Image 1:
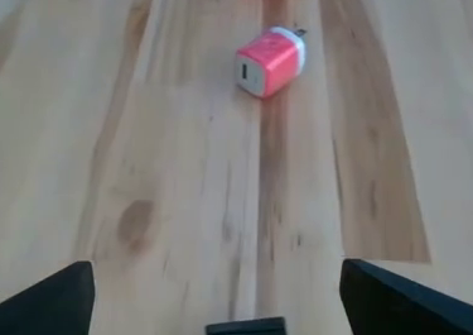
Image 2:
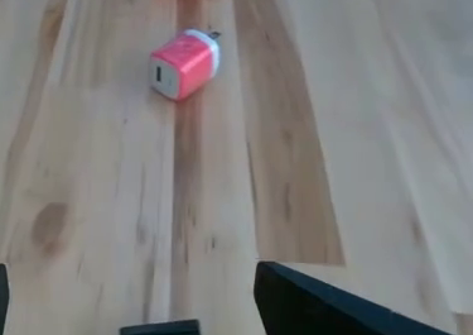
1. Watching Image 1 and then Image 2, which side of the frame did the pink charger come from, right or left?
Right.
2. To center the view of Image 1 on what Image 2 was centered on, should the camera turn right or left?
Right.
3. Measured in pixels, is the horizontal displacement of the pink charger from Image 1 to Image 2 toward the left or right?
Left.
